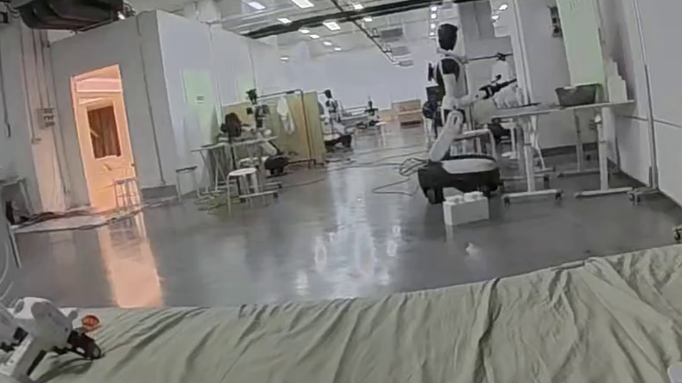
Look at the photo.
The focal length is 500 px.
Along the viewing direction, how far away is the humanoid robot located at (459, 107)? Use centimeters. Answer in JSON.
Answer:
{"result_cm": 410.8}
